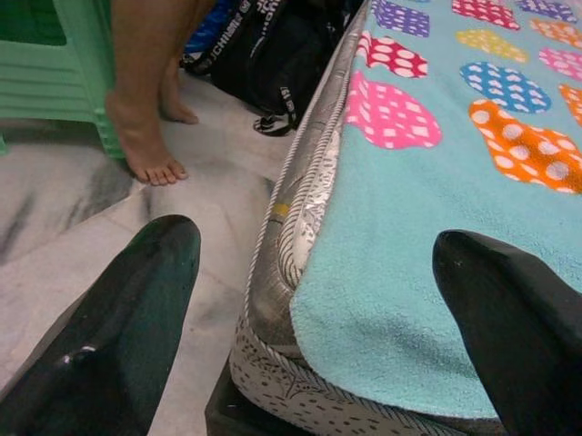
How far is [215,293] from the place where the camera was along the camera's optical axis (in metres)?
0.710

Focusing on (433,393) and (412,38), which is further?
(412,38)

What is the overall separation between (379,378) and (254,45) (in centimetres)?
99.6

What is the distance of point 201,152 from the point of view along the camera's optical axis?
949mm

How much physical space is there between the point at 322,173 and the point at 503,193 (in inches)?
6.58

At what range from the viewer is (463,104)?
45.4 centimetres

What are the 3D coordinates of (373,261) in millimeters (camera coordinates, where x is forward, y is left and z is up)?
(252, -54, -29)

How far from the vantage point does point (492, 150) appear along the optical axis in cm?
38.7

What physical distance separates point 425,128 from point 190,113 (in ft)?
2.531

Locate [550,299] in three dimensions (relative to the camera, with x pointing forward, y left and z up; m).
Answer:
(0.064, -0.044, -0.014)

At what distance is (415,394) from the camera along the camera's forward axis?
21.9 centimetres

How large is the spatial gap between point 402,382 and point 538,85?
53.1 cm

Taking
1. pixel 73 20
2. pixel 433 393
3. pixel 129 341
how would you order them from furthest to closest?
pixel 73 20
pixel 433 393
pixel 129 341

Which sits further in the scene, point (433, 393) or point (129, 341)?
point (433, 393)

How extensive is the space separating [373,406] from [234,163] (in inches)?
29.90

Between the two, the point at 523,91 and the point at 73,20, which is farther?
the point at 73,20

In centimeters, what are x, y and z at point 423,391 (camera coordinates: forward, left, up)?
(21.9, -7.7, -10.4)

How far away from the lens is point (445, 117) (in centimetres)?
42.1

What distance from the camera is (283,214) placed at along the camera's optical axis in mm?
298

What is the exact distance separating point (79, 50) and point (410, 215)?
73.9 centimetres

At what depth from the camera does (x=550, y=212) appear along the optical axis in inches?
12.90

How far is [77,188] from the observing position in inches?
32.63

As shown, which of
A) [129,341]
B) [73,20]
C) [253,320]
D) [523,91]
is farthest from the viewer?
[73,20]
